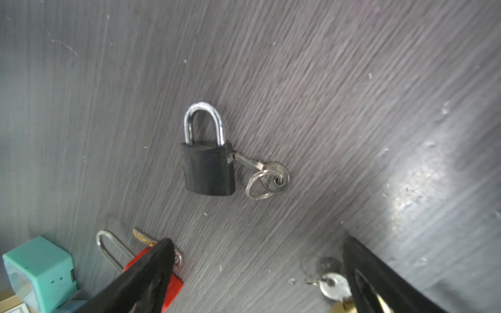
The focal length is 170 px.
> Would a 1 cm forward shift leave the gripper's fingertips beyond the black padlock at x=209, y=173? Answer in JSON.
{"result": false}
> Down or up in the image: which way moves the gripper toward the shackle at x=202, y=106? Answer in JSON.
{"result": "up"}
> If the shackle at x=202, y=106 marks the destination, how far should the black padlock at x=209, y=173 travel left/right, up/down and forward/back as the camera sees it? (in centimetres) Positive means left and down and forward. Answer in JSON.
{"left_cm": 0.3, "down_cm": -3.5, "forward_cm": -0.3}
